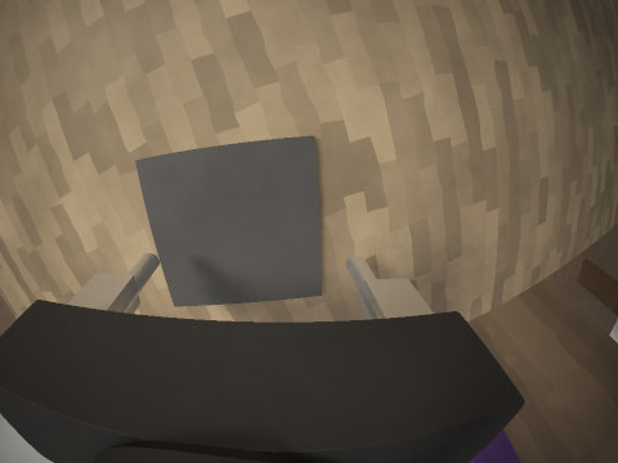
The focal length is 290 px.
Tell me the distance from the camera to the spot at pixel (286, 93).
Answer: about 0.150 metres
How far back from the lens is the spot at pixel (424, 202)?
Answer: about 0.189 metres
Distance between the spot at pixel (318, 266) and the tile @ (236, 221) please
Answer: about 0.063 metres
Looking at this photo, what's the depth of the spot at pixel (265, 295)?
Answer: about 0.195 metres
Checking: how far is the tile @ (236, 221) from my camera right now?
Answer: about 0.171 metres
